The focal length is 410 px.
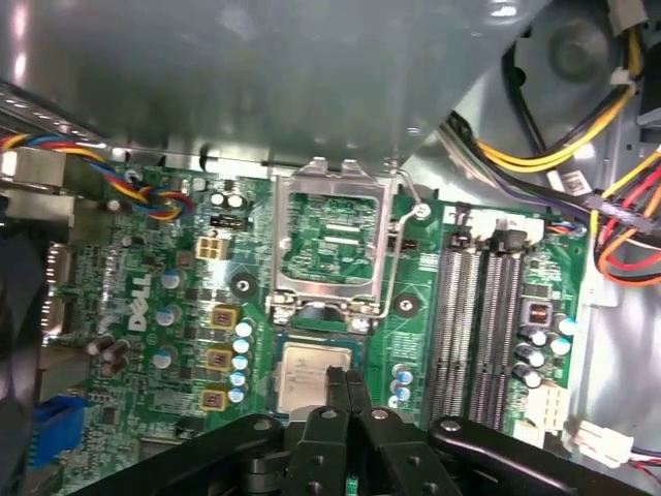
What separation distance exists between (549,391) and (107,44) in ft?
0.65

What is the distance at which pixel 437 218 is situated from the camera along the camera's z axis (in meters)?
0.19

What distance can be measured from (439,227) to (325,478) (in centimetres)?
13.1

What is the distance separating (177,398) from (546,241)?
0.18 meters

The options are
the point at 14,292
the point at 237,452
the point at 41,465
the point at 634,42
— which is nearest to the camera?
the point at 237,452

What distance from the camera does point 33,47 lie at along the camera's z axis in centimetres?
9.1

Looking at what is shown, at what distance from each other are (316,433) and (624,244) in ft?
0.52

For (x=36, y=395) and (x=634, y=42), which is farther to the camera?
(x=634, y=42)

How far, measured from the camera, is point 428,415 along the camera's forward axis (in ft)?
0.61

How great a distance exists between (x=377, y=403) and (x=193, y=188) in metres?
0.13

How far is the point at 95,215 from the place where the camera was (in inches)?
6.82

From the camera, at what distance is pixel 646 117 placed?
0.18m

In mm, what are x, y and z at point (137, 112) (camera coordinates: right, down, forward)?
(-62, -47, 133)

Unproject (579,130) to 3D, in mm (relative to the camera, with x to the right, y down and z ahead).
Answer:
(86, -43, 138)

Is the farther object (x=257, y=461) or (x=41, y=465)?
(x=41, y=465)

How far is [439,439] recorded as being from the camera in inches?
3.98

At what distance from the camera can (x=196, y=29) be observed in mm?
74

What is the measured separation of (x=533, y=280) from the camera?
187mm

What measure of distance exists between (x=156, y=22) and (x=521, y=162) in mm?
133

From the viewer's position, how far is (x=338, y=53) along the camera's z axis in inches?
3.05

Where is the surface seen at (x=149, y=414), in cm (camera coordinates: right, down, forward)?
(-8.3, 7.3, 18.8)

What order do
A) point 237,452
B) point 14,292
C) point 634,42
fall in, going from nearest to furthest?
point 237,452, point 14,292, point 634,42

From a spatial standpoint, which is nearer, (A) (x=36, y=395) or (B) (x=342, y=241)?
(A) (x=36, y=395)
